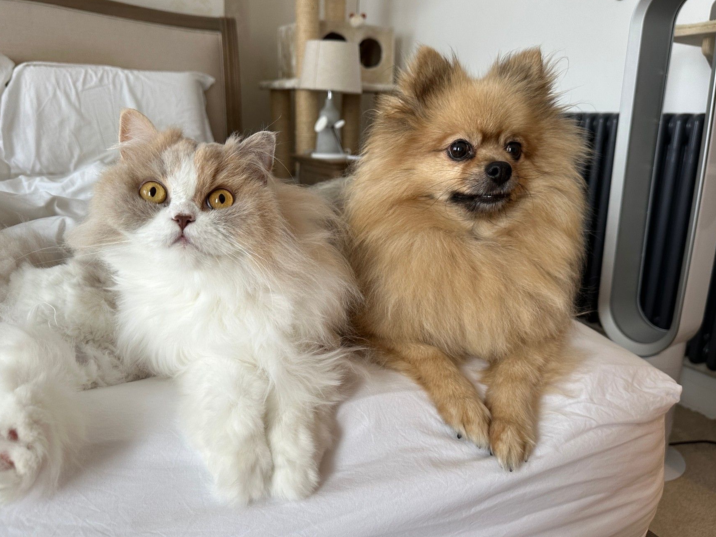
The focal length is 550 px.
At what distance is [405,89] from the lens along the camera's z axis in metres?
1.24

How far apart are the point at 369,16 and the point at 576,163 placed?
3375mm

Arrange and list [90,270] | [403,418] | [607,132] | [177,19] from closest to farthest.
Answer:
1. [403,418]
2. [90,270]
3. [607,132]
4. [177,19]

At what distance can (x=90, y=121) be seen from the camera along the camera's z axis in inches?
90.0

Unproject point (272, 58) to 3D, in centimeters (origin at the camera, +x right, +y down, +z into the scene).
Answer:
(-63, -154, 405)

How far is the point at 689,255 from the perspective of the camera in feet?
4.93

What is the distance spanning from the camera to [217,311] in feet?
3.18

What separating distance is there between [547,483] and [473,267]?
1.48ft

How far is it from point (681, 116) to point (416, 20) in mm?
2158

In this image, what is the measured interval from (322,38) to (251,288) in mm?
3118

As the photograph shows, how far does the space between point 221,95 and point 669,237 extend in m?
2.33

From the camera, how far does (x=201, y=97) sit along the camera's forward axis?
268cm

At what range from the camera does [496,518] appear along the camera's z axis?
0.89m

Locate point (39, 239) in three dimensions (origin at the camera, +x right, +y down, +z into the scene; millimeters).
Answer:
(-737, -66, 1263)

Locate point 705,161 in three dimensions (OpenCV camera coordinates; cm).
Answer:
(89, -27, 141)

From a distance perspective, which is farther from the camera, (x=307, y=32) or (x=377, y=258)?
(x=307, y=32)

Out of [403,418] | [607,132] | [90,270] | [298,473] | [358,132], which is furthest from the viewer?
[358,132]

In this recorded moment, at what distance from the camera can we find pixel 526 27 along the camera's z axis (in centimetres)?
292

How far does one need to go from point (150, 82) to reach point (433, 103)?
1729mm

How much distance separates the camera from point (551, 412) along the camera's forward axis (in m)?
1.00

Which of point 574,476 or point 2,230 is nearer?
point 574,476

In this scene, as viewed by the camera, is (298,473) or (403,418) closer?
(298,473)

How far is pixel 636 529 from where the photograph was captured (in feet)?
3.44
